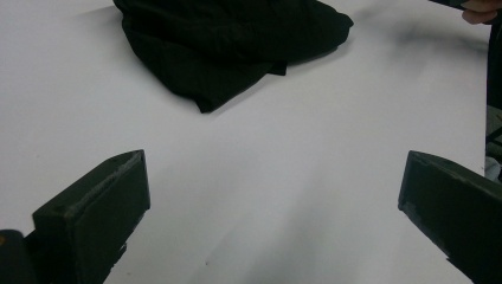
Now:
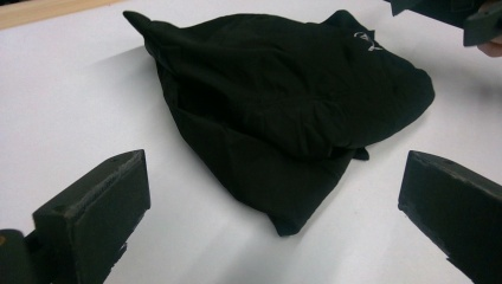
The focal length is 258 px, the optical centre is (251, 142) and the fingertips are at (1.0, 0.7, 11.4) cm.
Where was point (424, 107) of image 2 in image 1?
[339, 40]
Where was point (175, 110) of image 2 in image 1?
[128, 32]
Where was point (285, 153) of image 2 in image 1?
[207, 56]
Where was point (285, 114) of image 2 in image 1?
[207, 29]
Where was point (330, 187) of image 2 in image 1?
[244, 84]
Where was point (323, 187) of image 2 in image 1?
[238, 82]
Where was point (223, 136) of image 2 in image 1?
[159, 45]
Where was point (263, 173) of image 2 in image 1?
[190, 69]
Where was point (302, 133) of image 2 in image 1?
[217, 39]
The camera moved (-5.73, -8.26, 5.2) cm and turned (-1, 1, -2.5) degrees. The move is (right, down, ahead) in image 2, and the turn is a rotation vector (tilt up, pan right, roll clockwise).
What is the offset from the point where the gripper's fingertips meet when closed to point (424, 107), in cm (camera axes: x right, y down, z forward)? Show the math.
Same point in image 1: (339, 40)
Lens distortion: small
Corrected for the turn = (339, 40) rotated by (1, -1, 2.5) degrees = (339, 39)
Disparity in x = 339 - 424 = -85 px
Pixels from centre = 339 - 251 = 88 px
Depth = (focal length × move right - pixels from centre × move ahead) / disparity = (258 × (-5.73) - 88 × 5.2) / (-85) = (-1478.34 - 457.6) / (-85) = -1935.94 / (-85) = 22.8 cm
Right of the camera ≈ 15.5 cm
Down from the camera ≈ -3.1 cm
From the fingertips = (right, down, depth) - fingertips = (15.5, -3.1, 22.8) - (1.0, 0.7, 11.4) = (14.5, -3.8, 11.4) cm
Would the fingertips close on that exact spot? no
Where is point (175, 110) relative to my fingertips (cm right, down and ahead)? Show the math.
Same point in image 1: (128, 32)
Lens distortion: small
Corrected for the turn = (128, 32) rotated by (1, -1, 2.5) degrees = (127, 20)
Disparity in y = 20 - 110 = -90 px
Pixels from centre = 20 - 142 = -122 px
Depth = (focal length × move down - pixels from centre × move ahead) / disparity = (258 × (-8.26) - (-122) × 5.2) / (-90) = (-2131.08 - (-634.4)) / (-90) = -1496.68 / (-90) = 16.6 cm
Right of the camera = (x - centre x) × depth / focal length = (175 - 251) × 16.6 / 258 = -4.9 cm
Down from the camera = (y - centre y) × depth / focal length = (110 - 142) × 16.6 / 258 = -2.1 cm
From the fingertips = (right, down, depth) - fingertips = (-4.9, -2.1, 16.6) - (1.0, 0.7, 11.4) = (-5.9, -2.8, 5.2) cm
Would the fingertips close on that exact spot? no
